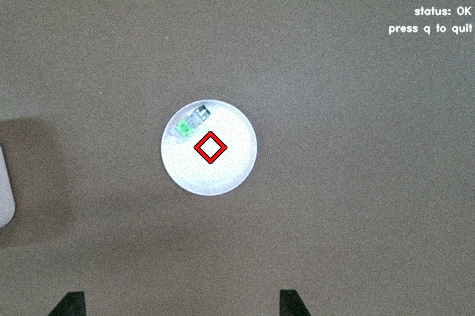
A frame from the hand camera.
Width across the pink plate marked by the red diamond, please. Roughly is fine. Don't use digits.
nineteen centimetres
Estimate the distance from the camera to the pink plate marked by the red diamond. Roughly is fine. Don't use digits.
sixty-five centimetres
